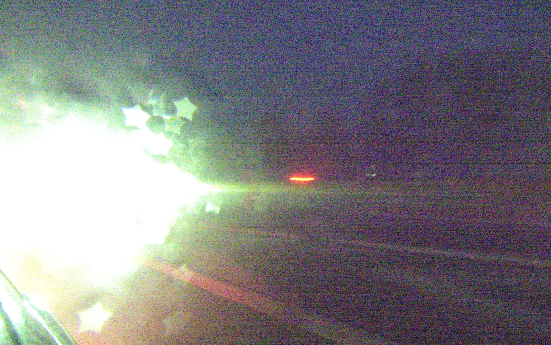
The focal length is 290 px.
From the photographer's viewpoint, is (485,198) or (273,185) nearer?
(485,198)

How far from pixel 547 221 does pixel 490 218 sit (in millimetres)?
1189

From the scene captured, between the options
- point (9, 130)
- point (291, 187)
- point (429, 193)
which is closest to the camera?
point (9, 130)

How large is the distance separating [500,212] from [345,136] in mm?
64156

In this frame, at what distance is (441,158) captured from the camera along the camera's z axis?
4853 cm

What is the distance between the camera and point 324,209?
1060 cm

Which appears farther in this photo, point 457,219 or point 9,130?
point 457,219

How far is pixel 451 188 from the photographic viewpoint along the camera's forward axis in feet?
50.3

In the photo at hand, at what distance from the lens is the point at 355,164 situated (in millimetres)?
50463

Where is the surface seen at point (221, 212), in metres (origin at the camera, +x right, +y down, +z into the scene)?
(-1.89, 1.49, 10.88)

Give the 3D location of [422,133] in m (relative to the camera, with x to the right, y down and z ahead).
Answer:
(22.54, -5.46, 42.73)

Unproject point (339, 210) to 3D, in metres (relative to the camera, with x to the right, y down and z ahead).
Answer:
(2.46, 1.37, 10.34)

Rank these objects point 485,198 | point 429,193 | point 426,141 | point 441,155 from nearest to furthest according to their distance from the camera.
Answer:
point 485,198 < point 429,193 < point 426,141 < point 441,155

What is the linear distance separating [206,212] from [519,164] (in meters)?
47.8

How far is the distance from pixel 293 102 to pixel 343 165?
5061cm

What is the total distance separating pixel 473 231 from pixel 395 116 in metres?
47.5

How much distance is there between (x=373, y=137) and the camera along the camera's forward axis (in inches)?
1932

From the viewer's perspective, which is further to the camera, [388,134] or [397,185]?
[388,134]

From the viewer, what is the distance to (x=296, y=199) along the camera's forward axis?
14.3 metres

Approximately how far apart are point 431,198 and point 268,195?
351 inches

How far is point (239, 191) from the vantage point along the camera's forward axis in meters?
21.5

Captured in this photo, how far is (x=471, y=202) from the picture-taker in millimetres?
11321

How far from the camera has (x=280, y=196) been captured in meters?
16.5
